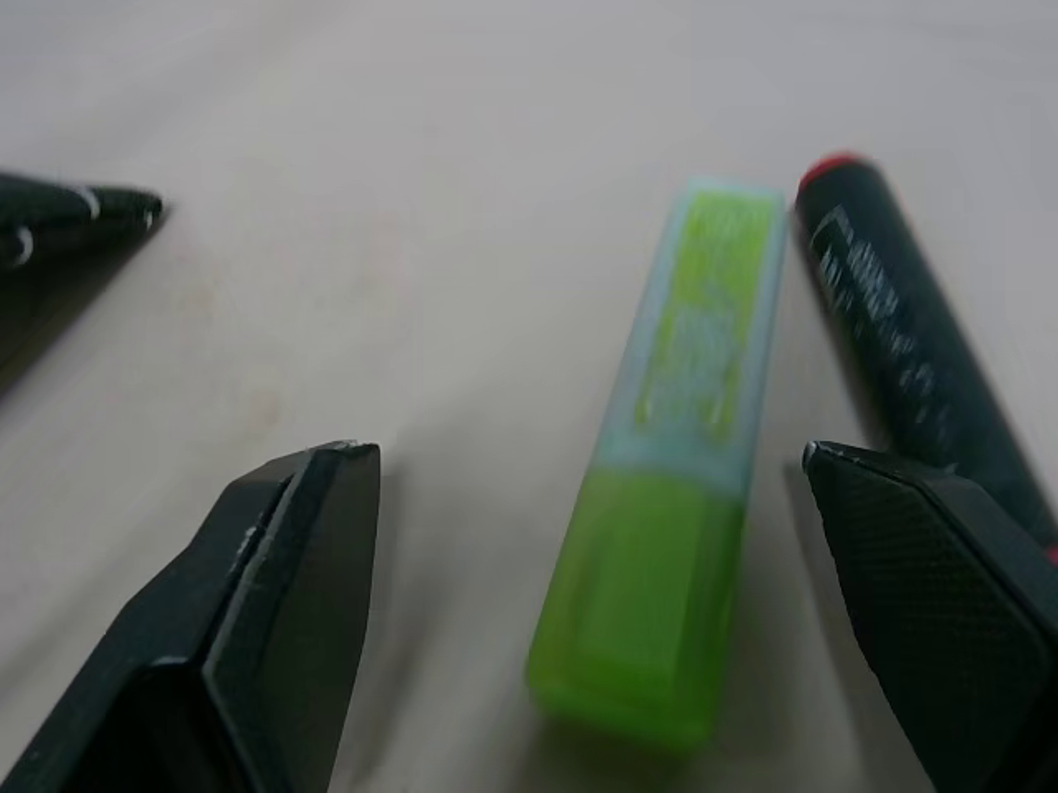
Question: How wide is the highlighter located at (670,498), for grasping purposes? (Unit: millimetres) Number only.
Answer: 22

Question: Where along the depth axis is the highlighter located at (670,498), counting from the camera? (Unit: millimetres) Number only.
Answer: 87

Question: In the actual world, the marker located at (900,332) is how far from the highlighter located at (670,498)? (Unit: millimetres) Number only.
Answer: 53

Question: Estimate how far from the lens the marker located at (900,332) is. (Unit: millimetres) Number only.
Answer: 108

